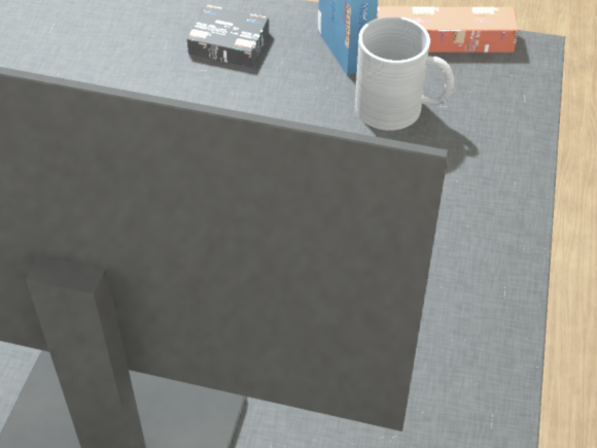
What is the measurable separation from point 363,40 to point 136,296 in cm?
56.0

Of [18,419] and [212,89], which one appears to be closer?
[18,419]

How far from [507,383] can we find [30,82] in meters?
0.609

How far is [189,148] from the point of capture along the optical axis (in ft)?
2.219

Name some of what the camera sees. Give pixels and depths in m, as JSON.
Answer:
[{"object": "mug", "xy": [394, 82], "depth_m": 1.236}, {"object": "box", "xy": [463, 27], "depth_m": 1.366}]

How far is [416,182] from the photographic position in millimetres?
646

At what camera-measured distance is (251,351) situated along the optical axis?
2.775ft

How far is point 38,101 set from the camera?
67.9 centimetres

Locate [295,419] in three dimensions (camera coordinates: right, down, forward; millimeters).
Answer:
(-3, 195, 1037)

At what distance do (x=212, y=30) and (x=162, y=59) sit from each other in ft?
0.253

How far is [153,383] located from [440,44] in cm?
61.8

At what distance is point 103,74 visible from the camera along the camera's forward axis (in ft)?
4.464

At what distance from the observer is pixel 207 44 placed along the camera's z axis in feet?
4.472

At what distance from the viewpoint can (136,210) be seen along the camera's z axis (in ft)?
2.432

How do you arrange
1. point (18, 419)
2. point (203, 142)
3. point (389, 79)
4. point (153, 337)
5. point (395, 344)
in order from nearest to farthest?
point (203, 142), point (395, 344), point (153, 337), point (18, 419), point (389, 79)

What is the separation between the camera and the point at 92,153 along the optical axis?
70.6 cm

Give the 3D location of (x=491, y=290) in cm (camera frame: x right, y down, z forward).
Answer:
(21.2, 7.4, 113.9)

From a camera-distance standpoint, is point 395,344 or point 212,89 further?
point 212,89
